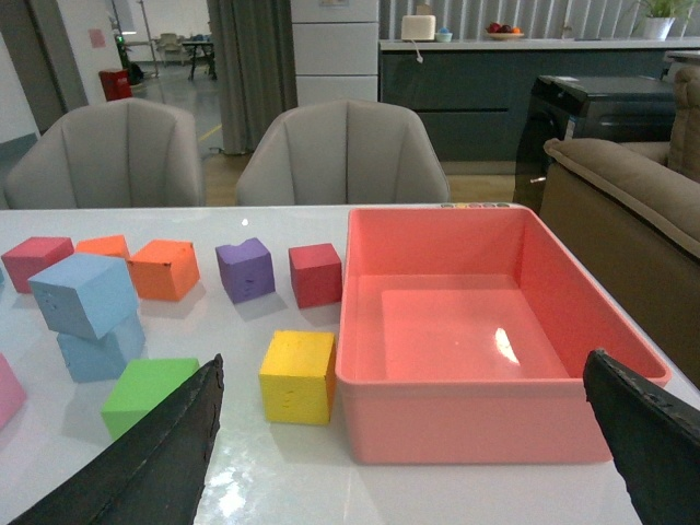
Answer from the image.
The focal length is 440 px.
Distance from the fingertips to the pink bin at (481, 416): 26.3 cm.
